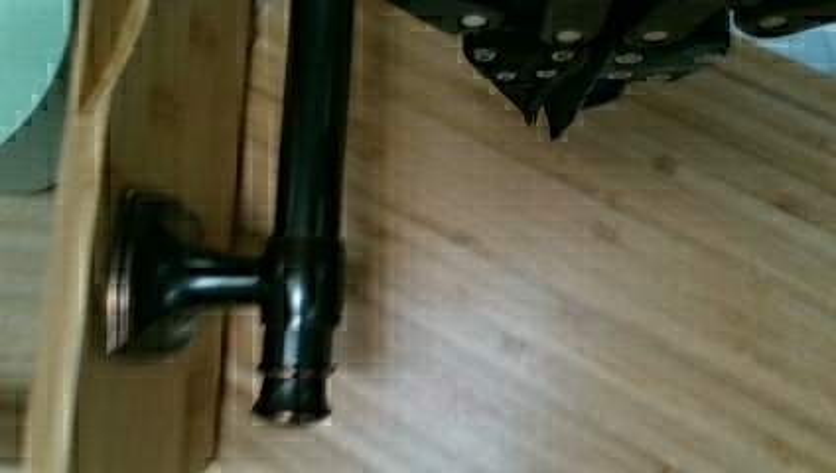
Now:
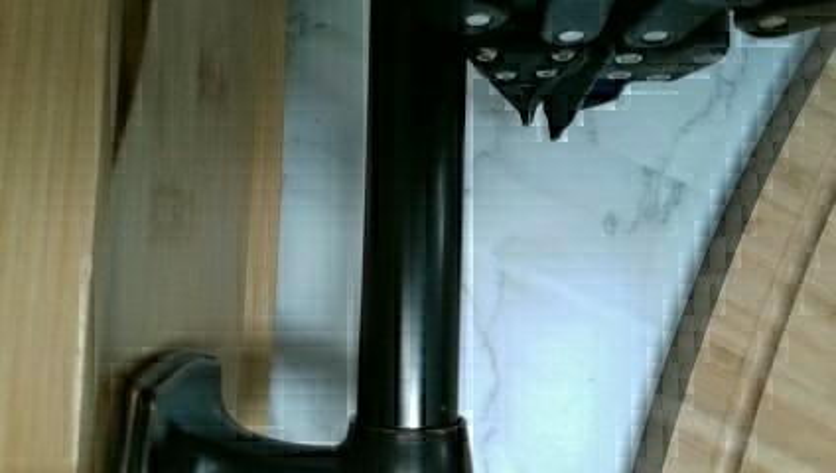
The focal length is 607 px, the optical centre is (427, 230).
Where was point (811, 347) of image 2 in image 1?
hidden
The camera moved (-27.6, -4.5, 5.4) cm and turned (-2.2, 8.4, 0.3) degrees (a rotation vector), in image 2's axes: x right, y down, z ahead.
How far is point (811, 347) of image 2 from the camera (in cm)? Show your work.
Match in image 1: hidden, so can't triangulate
Depth ≈ 18.7 cm
